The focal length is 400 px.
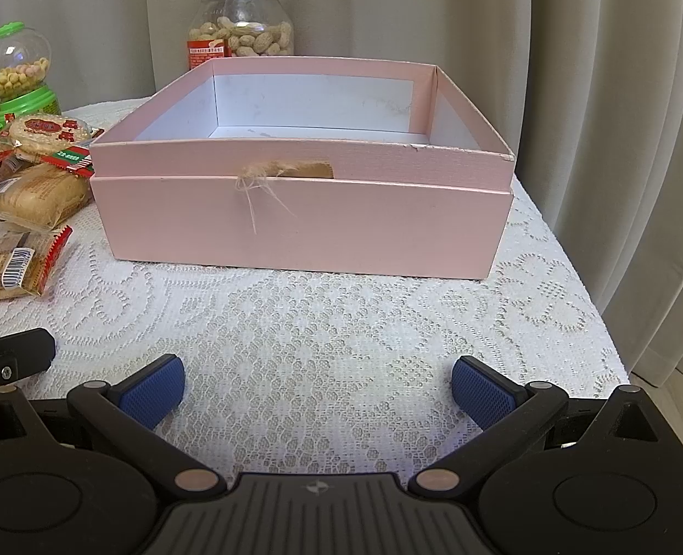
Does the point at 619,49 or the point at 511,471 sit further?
the point at 619,49

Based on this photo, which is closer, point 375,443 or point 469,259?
point 375,443

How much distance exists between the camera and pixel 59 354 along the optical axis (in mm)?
149

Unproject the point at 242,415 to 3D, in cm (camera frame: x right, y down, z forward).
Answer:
(-3.5, 5.0, 13.9)

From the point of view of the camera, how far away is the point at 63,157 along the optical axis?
9.01 inches

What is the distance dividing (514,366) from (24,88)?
47.4 centimetres

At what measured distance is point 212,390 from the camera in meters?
0.15

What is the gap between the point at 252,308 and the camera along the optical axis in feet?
0.59

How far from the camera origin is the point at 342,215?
7.12 inches

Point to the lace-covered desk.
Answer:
[312,320]

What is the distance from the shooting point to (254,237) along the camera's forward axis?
0.19 meters

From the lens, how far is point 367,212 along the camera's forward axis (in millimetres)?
180

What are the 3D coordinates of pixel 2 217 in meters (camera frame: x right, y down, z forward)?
(-0.215, -0.037, 0.193)

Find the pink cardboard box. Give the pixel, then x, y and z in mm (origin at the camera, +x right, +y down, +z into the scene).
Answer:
(307, 227), at (-16, -23, 185)

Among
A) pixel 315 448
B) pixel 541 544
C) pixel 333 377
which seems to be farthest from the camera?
pixel 333 377

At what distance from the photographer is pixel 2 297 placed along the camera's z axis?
0.16 meters

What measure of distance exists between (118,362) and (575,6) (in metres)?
0.49

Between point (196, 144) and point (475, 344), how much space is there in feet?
0.48

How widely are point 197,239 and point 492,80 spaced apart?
39.0 cm
